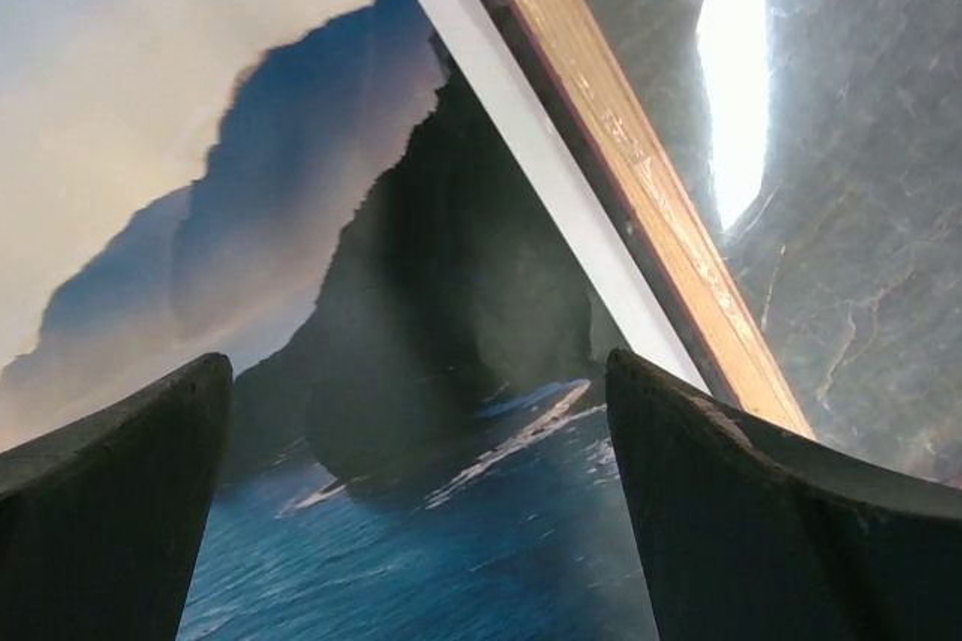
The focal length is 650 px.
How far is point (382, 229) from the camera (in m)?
0.228
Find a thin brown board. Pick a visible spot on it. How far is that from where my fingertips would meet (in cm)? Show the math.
Where the fingertips would meet: pixel (415, 364), depth ≈ 14.9 cm
Thin brown board: pixel (649, 202), depth ≈ 22.6 cm
Forward = object depth − fingertip depth = 22.6 − 14.9 = 7.7 cm
Right of the fingertips ≈ 8.1 cm
Down from the fingertips ≈ -4.7 cm
Straight-line distance = √(forward² + right² + down²) = √(7.7² + 8.1² + (-4.7)²) = 12.1 cm
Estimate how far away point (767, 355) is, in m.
0.247
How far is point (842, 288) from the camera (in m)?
0.238
